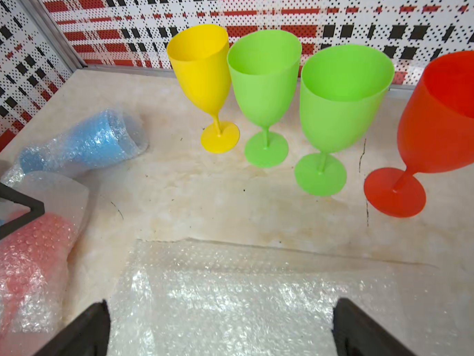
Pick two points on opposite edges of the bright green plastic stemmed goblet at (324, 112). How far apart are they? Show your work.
Actual span ≈ 7.4 cm
Edges: (300, 102), (365, 131)
Span in the image = √((365 − 300)² + (131 − 102)²) = 71 px
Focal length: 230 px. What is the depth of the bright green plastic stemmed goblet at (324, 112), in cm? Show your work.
Distance = focal length × actual span ÷ span in the image = 230 × 7.4 ÷ 71 = 24.0 cm
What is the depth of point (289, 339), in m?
0.262
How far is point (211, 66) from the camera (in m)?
0.293
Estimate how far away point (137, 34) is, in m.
0.578
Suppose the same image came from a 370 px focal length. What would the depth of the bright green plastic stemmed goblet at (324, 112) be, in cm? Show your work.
Distance = focal length × actual span ÷ span in the image = 370 × 7.4 ÷ 71 = 38.6 cm
